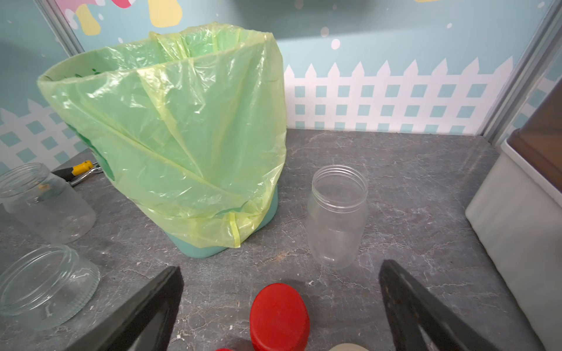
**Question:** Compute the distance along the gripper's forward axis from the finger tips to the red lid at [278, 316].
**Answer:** Approximately 6.8 cm.

